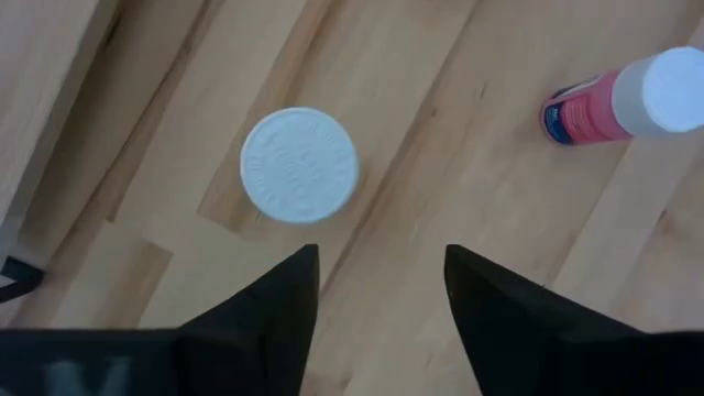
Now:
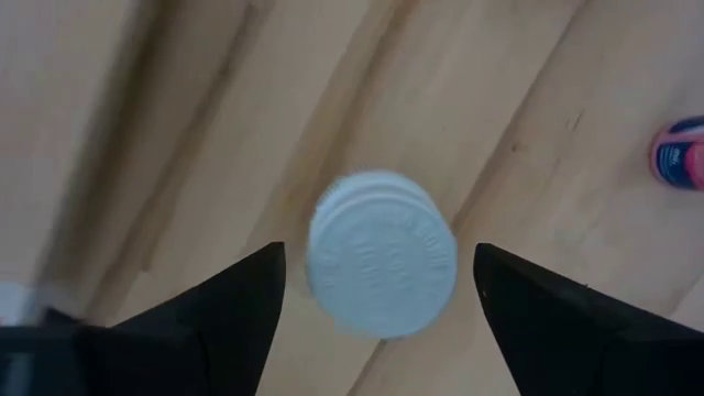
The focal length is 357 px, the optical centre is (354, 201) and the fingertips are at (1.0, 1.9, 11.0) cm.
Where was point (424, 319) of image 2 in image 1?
[332, 204]
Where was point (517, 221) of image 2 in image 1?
[438, 174]
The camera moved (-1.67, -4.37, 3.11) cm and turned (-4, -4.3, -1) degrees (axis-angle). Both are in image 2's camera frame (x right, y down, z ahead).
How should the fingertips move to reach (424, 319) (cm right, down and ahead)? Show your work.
Match in image 1: (332, 204)
Lens distortion: small
Without the rotation = (332, 204) rotated by (4, 4.3, 1) degrees = (359, 179)
Parallax in y = 179 - 319 = -140 px
Pixels from centre = 179 - 201 = -22 px
Depth = (focal length · move down - pixels from centre · move ahead) / parallax = (357 · (-4.37) - (-22) · 3.11) / (-140) = (-1560.09 - (-68.42)) / (-140) = -1491.67 / (-140) = 10.7 cm
Right of the camera = (x - centre x) · depth / focal length = (424 - 354) · 10.7 / 357 = 2.1 cm
Down from the camera = (y - centre y) · depth / focal length = (319 - 201) · 10.7 / 357 = 3.5 cm
Offset = (right, down, depth) - fingertips = (2.1, 3.5, 10.7) - (1.0, 1.9, 11.0) = (1.1, 1.6, -0.3) cm
Would the fingertips close on that exact spot? maybe
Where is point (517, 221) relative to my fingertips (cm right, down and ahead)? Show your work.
Match in image 1: (438, 174)
Lens distortion: small
Without the rotation = (438, 174) rotated by (4, 4.3, 1) degrees = (468, 150)
Parallax in y = 150 - 221 = -71 px
Pixels from centre = 150 - 201 = -51 px
Depth = (focal length · move down - pixels from centre · move ahead) / parallax = (357 · (-4.37) - (-51) · 3.11) / (-71) = (-1560.09 - (-158.61)) / (-71) = -1401.48 / (-71) = 19.7 cm
Right of the camera = (x - centre x) · depth / focal length = (517 - 354) · 19.7 / 357 = 9.0 cm
Down from the camera = (y - centre y) · depth / focal length = (221 - 201) · 19.7 / 357 = 1.1 cm
Offset = (right, down, depth) - fingertips = (9.0, 1.1, 19.7) - (1.0, 1.9, 11.0) = (8.0, -0.8, 8.7) cm
Would the fingertips close on that exact spot? no
